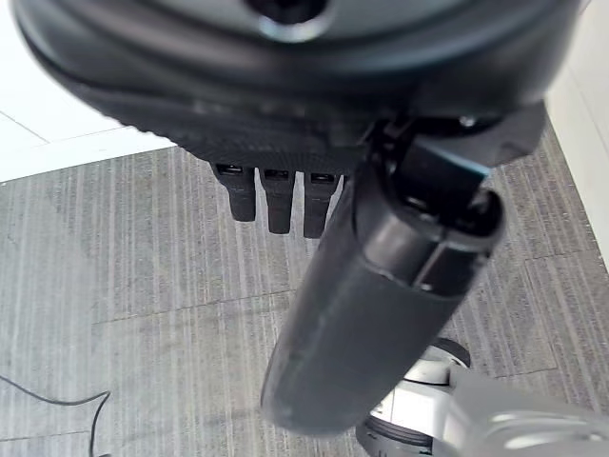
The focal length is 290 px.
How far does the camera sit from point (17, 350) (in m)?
0.716

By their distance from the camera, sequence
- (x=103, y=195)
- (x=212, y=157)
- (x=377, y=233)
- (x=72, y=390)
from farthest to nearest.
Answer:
1. (x=103, y=195)
2. (x=72, y=390)
3. (x=212, y=157)
4. (x=377, y=233)

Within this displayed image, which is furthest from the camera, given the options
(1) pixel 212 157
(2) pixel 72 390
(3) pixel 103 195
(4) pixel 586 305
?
(3) pixel 103 195

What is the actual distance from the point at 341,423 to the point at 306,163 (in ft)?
0.299

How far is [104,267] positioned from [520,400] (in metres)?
0.878

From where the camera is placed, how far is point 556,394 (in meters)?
0.547

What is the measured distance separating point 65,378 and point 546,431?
0.924 metres

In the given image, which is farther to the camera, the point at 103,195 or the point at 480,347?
the point at 103,195

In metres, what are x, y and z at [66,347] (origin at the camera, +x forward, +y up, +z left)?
(0.702, -0.265, 0.614)

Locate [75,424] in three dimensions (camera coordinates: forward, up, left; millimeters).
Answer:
(655, -424, 555)

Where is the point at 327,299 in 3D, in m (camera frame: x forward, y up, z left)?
(0.071, -0.015, -0.002)

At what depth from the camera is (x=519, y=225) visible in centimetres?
64.1

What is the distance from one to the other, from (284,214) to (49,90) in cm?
78.9

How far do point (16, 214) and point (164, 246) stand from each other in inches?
18.81

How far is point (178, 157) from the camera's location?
799 mm

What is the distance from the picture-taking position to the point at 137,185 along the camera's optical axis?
2.596 feet

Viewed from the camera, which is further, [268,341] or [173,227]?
[173,227]

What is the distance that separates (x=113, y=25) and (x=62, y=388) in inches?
37.09

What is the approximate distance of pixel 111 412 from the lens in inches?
25.67

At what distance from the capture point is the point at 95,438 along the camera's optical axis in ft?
2.108

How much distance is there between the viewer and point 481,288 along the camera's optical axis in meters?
0.621

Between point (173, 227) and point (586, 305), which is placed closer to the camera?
point (586, 305)

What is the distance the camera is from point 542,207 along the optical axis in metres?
0.643
